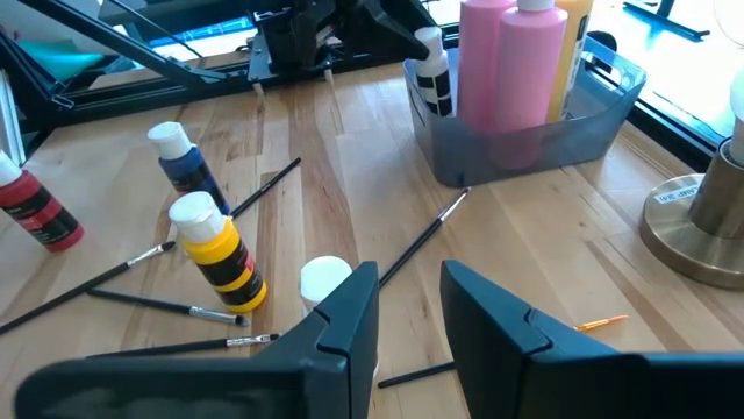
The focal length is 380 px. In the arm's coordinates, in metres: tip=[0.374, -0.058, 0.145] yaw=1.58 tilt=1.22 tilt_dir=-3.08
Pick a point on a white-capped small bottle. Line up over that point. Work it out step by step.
White-capped small bottle: at (327, 279)
Going straight down, the gripper lands: below the image
Gap right in the image ≈ -0.044 m
Gap up in the image ≈ 0.043 m
Image right, in the arm's axes = (cos(yaw), sin(yaw)) = (cos(1.58), sin(1.58)) = (-0.009, 1.000)
Image up, in the arm's axes = (-sin(yaw), cos(yaw)) = (-1.000, -0.009)
Move = gap right × image right + gap up × image up = -0.044 × (-0.009, 1.000) + 0.043 × (-1.000, -0.009) = (-0.043, -0.044) m
New position = tip + move = (0.374, -0.058) + (-0.043, -0.044) = (0.331, -0.102) m
Distance to move = √((-0.043)² + (-0.044)²) = 0.062 m
Lined up before moving (within 0.02 m)? 0.062 ≥ 0.02, so no
